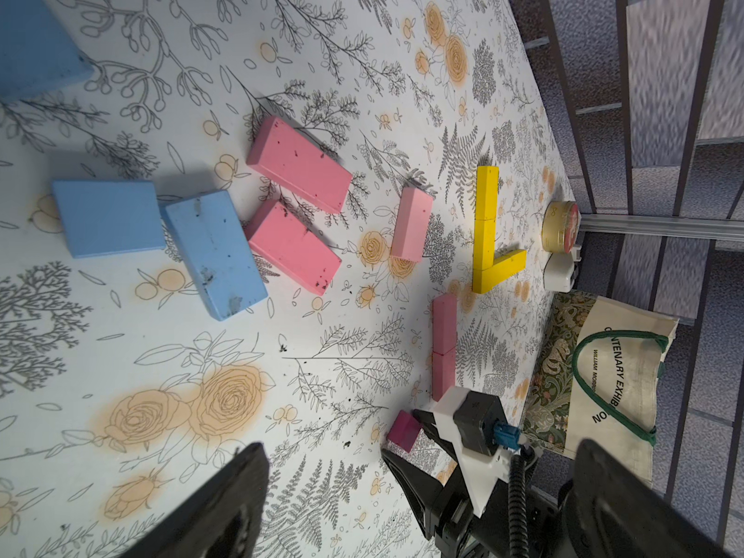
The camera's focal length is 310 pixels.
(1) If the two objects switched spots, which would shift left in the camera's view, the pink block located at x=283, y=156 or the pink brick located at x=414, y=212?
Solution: the pink brick
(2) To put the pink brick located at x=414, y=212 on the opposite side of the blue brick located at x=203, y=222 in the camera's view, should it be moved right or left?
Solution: left
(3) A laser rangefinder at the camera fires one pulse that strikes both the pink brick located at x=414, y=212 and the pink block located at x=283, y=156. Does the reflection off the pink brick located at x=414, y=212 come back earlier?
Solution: no
